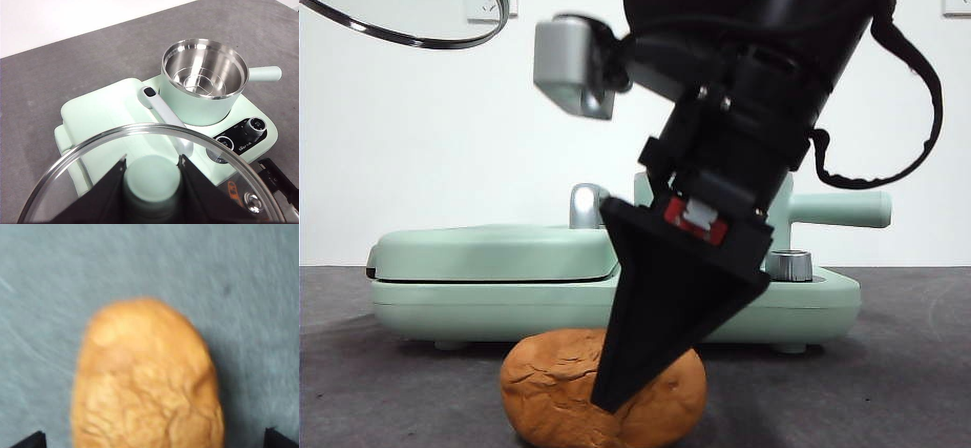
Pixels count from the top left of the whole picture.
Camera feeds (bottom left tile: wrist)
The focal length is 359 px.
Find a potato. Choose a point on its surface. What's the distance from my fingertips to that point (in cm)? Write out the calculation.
Where the fingertips would meet: pixel (157, 442), depth ~ 12.3 cm
Potato: pixel (148, 429), depth ~ 11.2 cm
Ahead = object depth - fingertip depth = 11.2 - 12.3 = -1.1 cm
Right of the fingertips ~ -0.3 cm
Down from the fingertips ~ -0.7 cm
Distance = sqrt(ahead**2 + right**2 + down**2) = sqrt((-1.1)**2 + (-0.3)**2 + (-0.7)**2) = 1.3 cm
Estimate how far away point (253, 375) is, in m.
0.159
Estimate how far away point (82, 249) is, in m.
0.168
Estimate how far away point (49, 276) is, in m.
0.166
